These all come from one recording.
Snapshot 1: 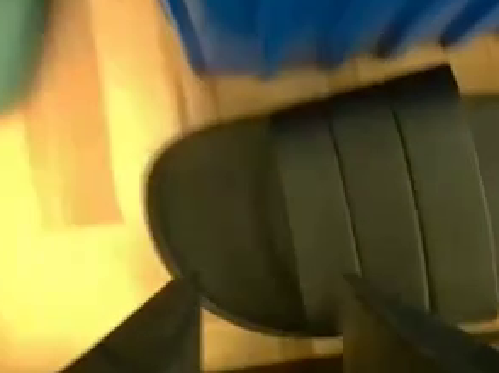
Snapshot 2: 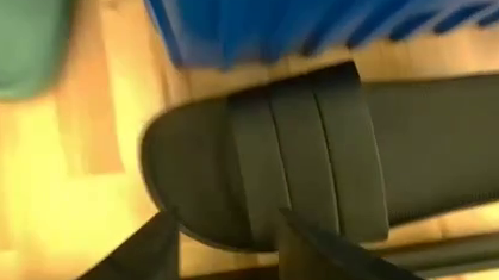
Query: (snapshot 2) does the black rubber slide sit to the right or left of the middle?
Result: right
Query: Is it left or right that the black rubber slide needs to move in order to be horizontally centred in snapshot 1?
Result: left
